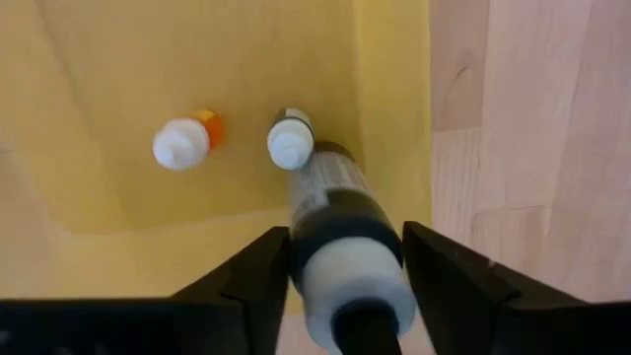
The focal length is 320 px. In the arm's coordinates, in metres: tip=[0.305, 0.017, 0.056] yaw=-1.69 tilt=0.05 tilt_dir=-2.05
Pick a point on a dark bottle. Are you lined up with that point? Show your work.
Dark bottle: pixel (339, 213)
Where the gripper would land: (347, 233)
Error right in the picture: about -0.005 m
Error up in the picture: about 0.016 m
Picture right, in the arm's axes = (cos(yaw), sin(yaw)) = (cos(-1.69), sin(-1.69)) = (-0.119, -0.993)
Picture up, in the arm's axes = (-sin(yaw), cos(yaw)) = (0.993, -0.119)
Move = error right * picture right + error up * picture up = -0.005 * (-0.119, -0.993) + 0.016 * (0.993, -0.119) = (0.016, 0.003) m
New position = tip + move = (0.305, 0.017) + (0.016, 0.003) = (0.321, 0.020) m
Distance to move = sqrt(0.016^2 + 0.003^2) = 0.016 m
Lined up (within 0.02 m)? 0.016 < 0.02, so yes
